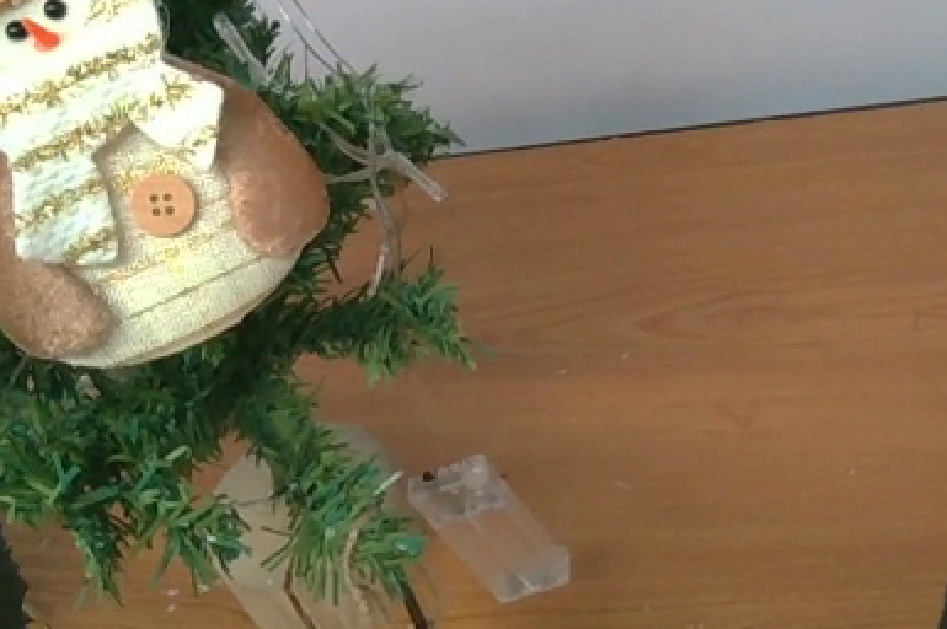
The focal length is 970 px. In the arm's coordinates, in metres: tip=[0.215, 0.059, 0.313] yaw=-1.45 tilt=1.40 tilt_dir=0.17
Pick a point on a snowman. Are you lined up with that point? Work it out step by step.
Snowman: pixel (146, 197)
Spot straight below the gripper: below the picture
Error right in the picture: about -0.088 m
Error up in the picture: about 0.124 m
Picture right, in the arm's axes = (cos(yaw), sin(yaw)) = (cos(-1.45), sin(-1.45)) = (0.121, -0.993)
Picture up, in the arm's axes = (-sin(yaw), cos(yaw)) = (0.993, 0.121)
Move = error right * picture right + error up * picture up = -0.088 * (0.121, -0.993) + 0.124 * (0.993, 0.121) = (0.112, 0.102) m
New position = tip + move = (0.215, 0.059) + (0.112, 0.102) = (0.327, 0.161) m
Distance to move = sqrt(0.112^2 + 0.102^2) = 0.151 m
Lined up (within 0.02 m)? 0.151 >= 0.02, so no
